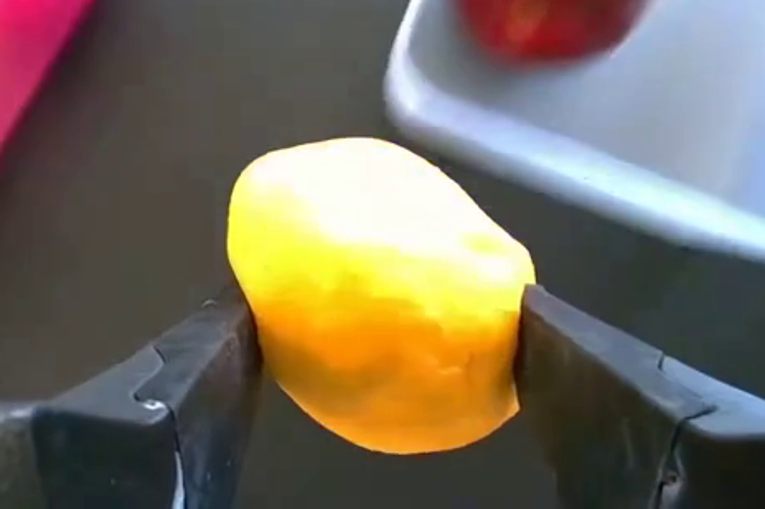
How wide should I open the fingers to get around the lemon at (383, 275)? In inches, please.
1.9 inches

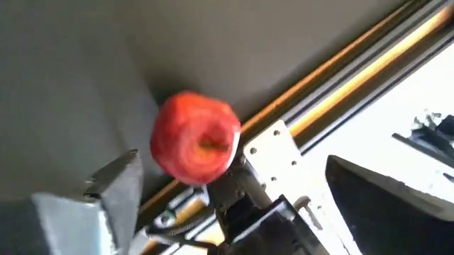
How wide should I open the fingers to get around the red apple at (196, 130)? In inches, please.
2.6 inches

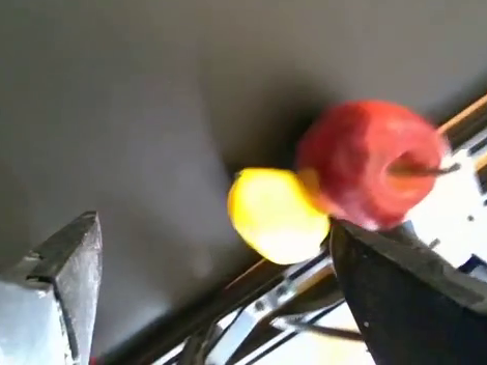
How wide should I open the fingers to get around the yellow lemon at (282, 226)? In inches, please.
1.8 inches

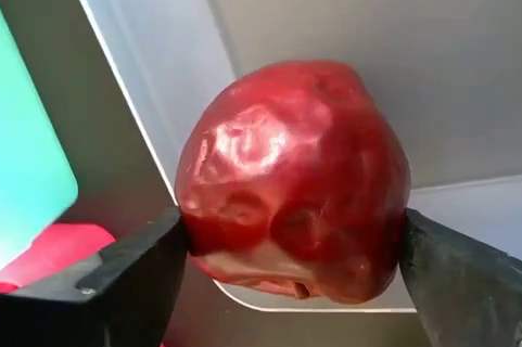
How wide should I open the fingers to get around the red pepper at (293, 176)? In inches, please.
2.5 inches

